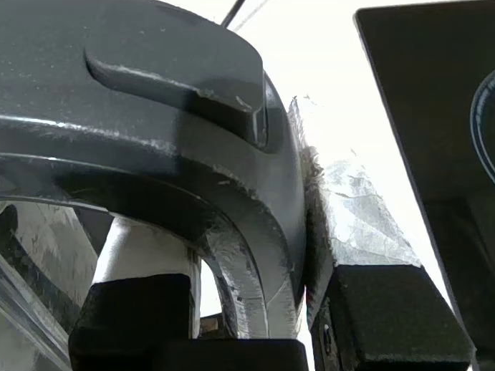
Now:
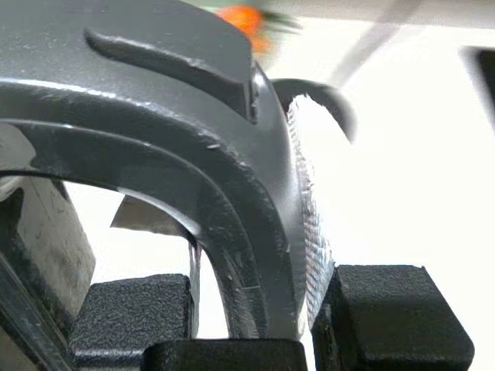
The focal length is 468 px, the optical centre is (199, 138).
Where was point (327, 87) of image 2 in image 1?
hidden
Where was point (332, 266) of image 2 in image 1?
on the gripper
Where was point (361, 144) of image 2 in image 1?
hidden
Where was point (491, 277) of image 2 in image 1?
out of view
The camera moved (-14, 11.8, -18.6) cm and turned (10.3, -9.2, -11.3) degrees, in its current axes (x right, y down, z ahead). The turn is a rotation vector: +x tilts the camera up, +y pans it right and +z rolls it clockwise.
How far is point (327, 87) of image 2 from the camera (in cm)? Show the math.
Match in image 1: hidden, so can't triangulate
Estimated depth: about 61.7 cm
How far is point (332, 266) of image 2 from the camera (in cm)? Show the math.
Match in image 1: it moves with the camera, so can't triangulate
Estimated depth: about 7.5 cm
